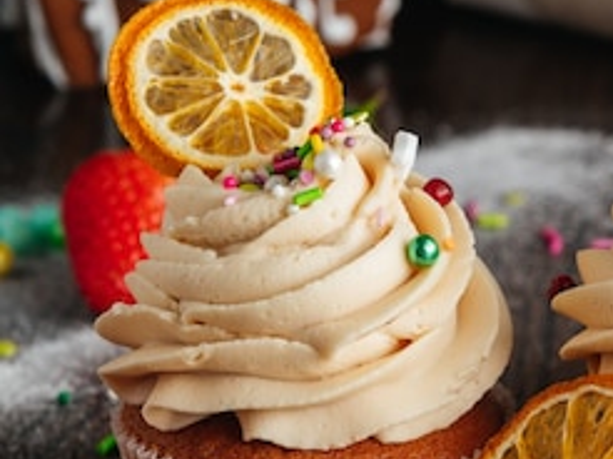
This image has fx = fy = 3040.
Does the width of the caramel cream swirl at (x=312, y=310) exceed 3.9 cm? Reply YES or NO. YES
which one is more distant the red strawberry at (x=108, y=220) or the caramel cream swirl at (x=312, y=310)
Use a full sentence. Given the red strawberry at (x=108, y=220) and the caramel cream swirl at (x=312, y=310), the farther one from the lens is the red strawberry.
